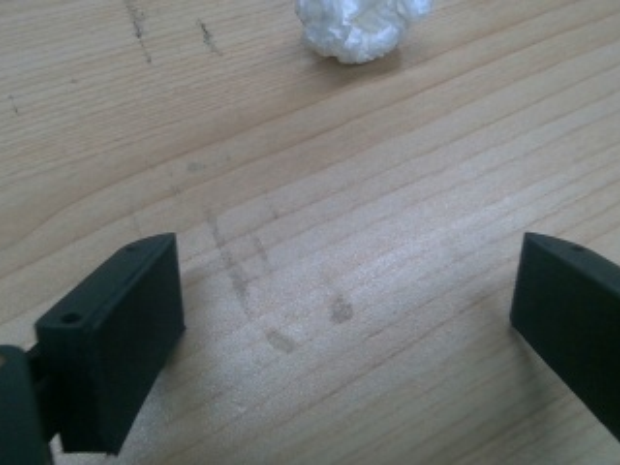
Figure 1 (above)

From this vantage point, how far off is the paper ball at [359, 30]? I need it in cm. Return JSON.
{"answer_cm": 12.5}
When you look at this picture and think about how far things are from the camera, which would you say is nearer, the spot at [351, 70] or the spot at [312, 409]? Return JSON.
{"answer": "spot at [312, 409]"}
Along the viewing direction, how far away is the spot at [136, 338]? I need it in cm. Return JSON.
{"answer_cm": 7.2}
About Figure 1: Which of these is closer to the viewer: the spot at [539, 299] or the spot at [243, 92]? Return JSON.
{"answer": "spot at [539, 299]"}
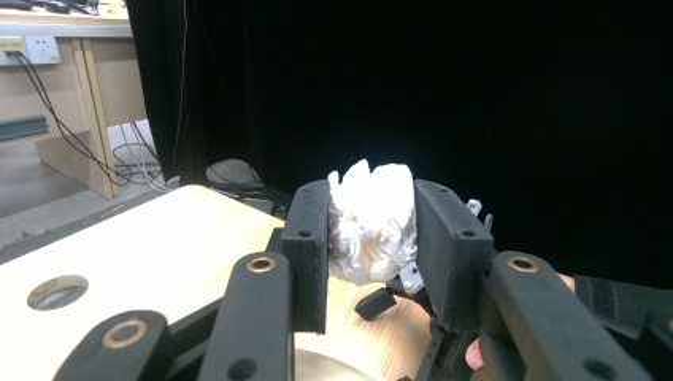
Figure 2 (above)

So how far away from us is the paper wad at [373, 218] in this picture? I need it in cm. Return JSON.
{"answer_cm": 9.9}
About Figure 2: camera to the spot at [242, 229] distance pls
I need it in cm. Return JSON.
{"answer_cm": 49.1}
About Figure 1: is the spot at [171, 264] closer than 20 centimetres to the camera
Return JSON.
{"answer": true}
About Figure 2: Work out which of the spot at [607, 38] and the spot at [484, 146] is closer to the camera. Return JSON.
{"answer": "spot at [607, 38]"}
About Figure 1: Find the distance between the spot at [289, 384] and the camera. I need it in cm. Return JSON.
{"answer_cm": 9.9}
